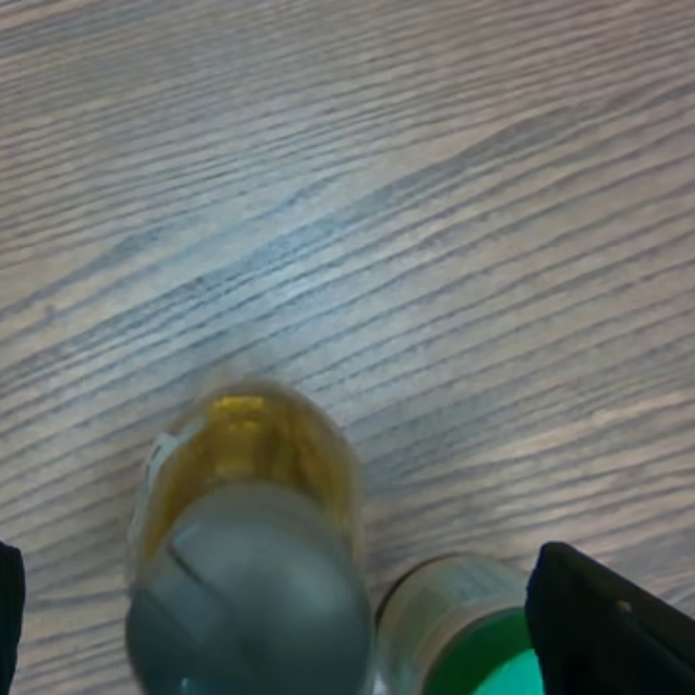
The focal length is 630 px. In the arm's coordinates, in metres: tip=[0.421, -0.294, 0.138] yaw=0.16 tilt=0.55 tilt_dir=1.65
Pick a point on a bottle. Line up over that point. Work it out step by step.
Bottle: pixel (250, 616)
Where the gripper would land: (263, 570)
Error right in the picture ≈ -0.002 m
Error up in the picture ≈ -0.003 m
Picture right, in the arm's axes = (cos(yaw), sin(yaw)) = (cos(0.16), sin(0.16)) = (0.987, 0.159)
Picture up, in the arm's axes = (-sin(yaw), cos(yaw)) = (-0.159, 0.987)
Move = error right · picture right + error up · picture up = -0.002 · (0.987, 0.159) + (-0.003) · (-0.159, 0.987) = (-0.001, -0.003) m
New position = tip + move = (0.421, -0.294) + (-0.001, -0.003) = (0.420, -0.297) m
Distance to move = √((-0.001)² + (-0.003)²) = 0.003 m
Lined up before the move (within 0.02 m)? 0.003 < 0.02, so yes
